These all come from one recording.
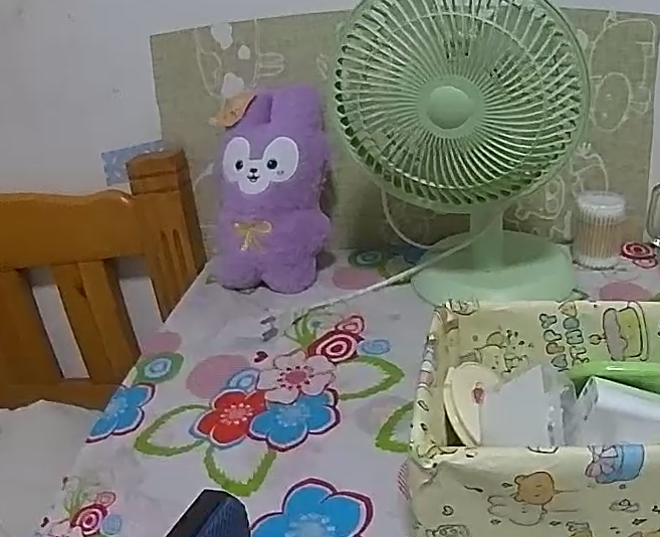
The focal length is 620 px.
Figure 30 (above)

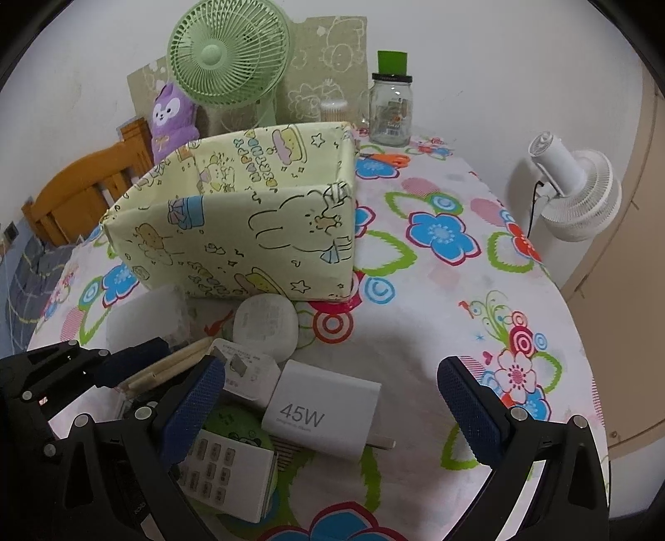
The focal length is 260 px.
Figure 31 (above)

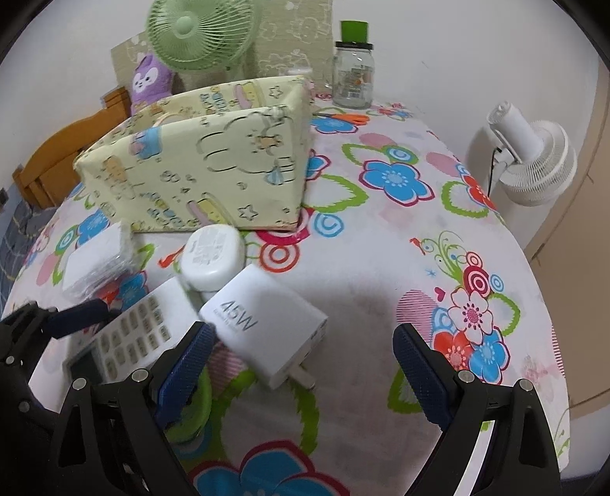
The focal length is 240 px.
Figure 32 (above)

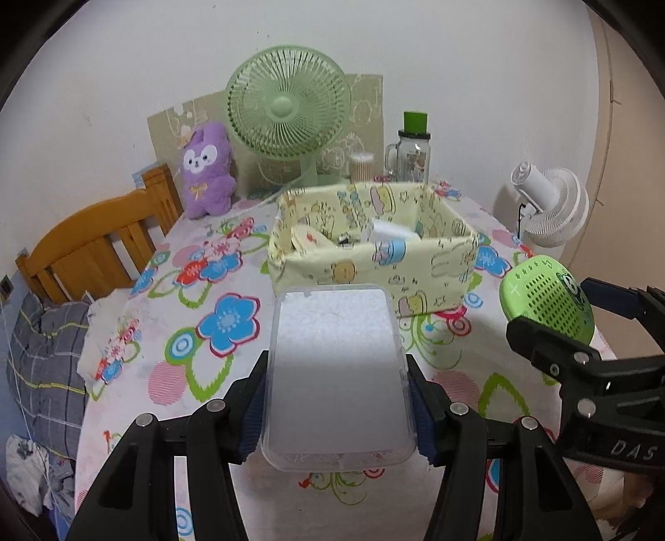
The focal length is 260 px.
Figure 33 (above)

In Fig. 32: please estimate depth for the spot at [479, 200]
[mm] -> 217 mm
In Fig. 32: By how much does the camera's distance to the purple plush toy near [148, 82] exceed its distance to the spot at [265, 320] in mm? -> 255 mm
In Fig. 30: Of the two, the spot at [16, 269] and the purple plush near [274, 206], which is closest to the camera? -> the purple plush near [274, 206]
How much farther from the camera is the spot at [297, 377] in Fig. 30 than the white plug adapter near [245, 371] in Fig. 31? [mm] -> 397 mm
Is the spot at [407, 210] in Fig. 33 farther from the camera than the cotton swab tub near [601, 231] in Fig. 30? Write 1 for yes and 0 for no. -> 0
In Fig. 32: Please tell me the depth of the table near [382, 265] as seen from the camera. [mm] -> 165 mm
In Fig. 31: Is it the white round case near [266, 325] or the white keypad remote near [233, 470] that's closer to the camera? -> the white keypad remote
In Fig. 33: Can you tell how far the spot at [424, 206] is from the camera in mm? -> 315 mm
